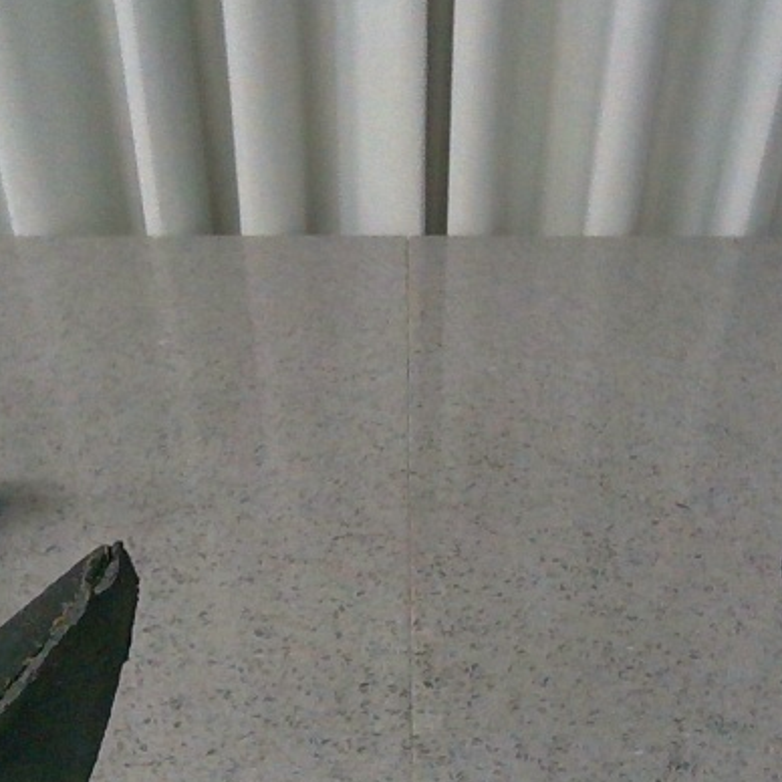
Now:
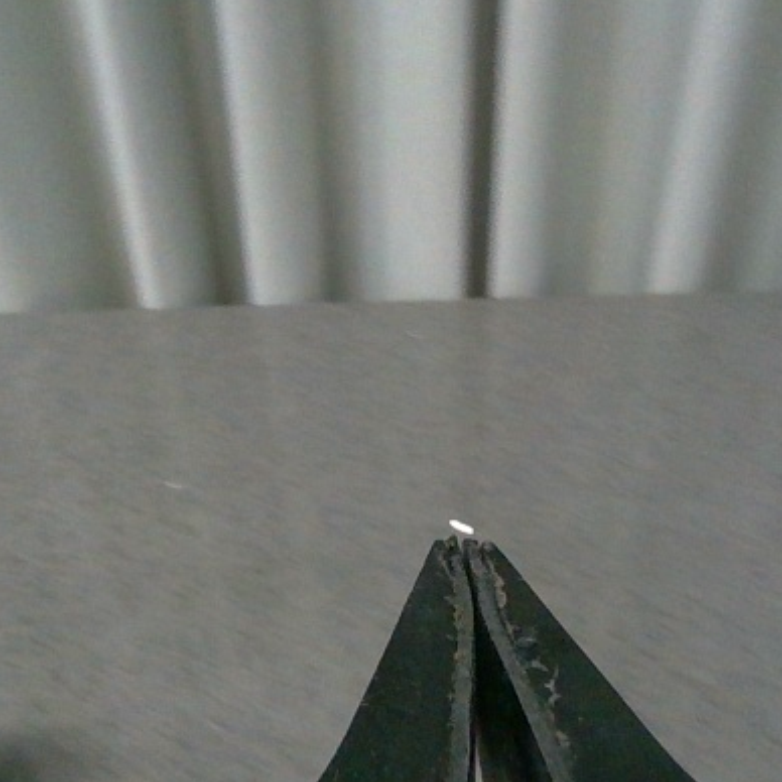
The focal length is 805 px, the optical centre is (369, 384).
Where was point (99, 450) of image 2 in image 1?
[102, 319]
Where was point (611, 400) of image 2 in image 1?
[534, 300]
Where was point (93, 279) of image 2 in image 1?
[107, 216]
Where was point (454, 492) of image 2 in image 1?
[392, 351]
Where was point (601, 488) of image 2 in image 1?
[512, 351]
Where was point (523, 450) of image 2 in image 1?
[452, 327]
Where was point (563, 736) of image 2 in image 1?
on the gripper
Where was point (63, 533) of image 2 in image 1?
[68, 366]
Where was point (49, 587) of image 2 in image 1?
[54, 397]
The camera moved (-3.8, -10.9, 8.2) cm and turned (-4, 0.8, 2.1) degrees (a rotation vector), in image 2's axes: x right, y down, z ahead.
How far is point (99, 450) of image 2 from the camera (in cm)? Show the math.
Same point in image 1: (102, 319)
Lens distortion: small
Without the rotation = (102, 319) rotated by (4, -0.8, -2.1) degrees = (84, 272)
Disparity in y = 272 - 450 = -178 px
Pixels from centre = 272 - 384 = -112 px
Depth = (focal length × move down - pixels from centre × move ahead) / disparity = (805 × (-10.9) - (-112) × 8.2) / (-178) = (-8774.5 - (-918.4)) / (-178) = -7856.1 / (-178) = 44.1 cm
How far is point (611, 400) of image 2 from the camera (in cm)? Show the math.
Same point in image 1: (534, 300)
Lens distortion: small
Without the rotation = (534, 300) rotated by (4, -0.8, -2.1) degrees = (520, 237)
Disparity in y = 237 - 400 = -163 px
Pixels from centre = 237 - 384 = -147 px
Depth = (focal length × move down - pixels from centre × move ahead) / disparity = (805 × (-10.9) - (-147) × 8.2) / (-163) = (-8774.5 - (-1205.4)) / (-163) = -7569.1 / (-163) = 46.4 cm
